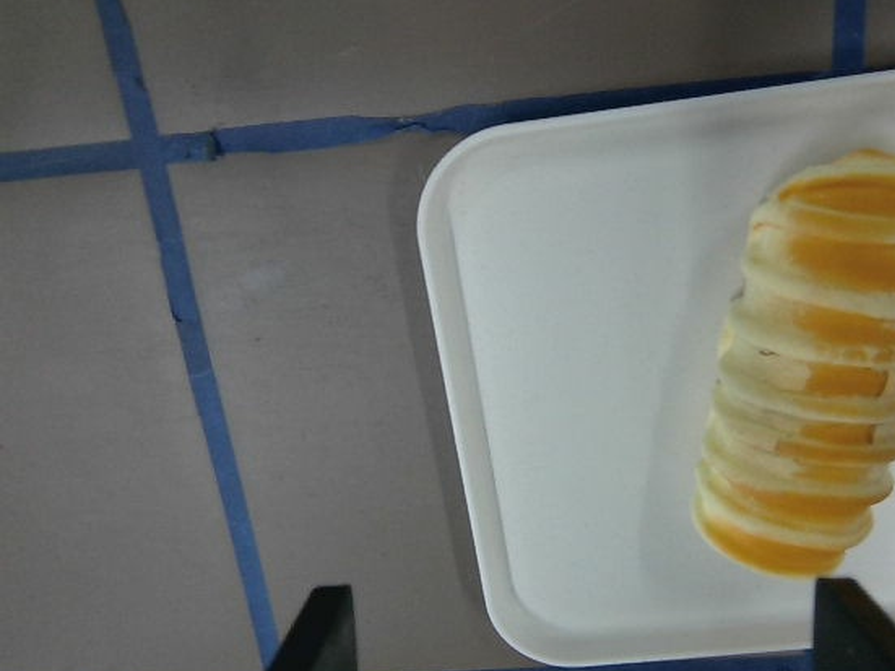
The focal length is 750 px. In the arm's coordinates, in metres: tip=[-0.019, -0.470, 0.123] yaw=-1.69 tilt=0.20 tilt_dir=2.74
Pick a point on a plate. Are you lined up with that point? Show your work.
Plate: at (582, 236)
Spot straight below the gripper: (574, 386)
Error right in the image ≈ 0.003 m
Error up in the image ≈ 0.057 m
Image right, in the arm's axes = (cos(yaw), sin(yaw)) = (cos(-1.69), sin(-1.69)) = (-0.119, -0.993)
Image up, in the arm's axes = (-sin(yaw), cos(yaw)) = (0.993, -0.119)
Move = error right · image right + error up · image up = 0.003 · (-0.119, -0.993) + 0.057 · (0.993, -0.119) = (0.056, -0.010) m
New position = tip + move = (-0.019, -0.470) + (0.056, -0.010) = (0.037, -0.480) m
Length of the move = √(0.056² + (-0.010)²) = 0.057 m
Lined up (within 0.02 m)? 0.057 ≥ 0.02, so no
